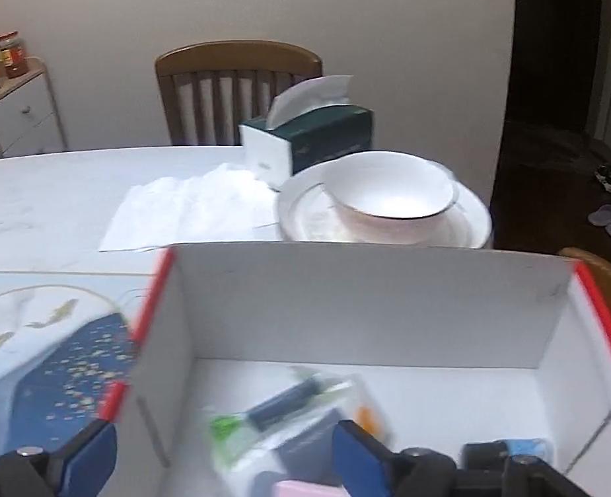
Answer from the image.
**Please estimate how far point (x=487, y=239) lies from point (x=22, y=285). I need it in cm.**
46cm

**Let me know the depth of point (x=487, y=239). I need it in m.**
0.42m

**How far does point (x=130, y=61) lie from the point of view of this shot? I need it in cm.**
124cm

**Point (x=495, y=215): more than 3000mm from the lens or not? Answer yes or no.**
no

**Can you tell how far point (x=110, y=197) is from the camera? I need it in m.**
0.59m

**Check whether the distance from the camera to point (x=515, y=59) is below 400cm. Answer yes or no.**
yes

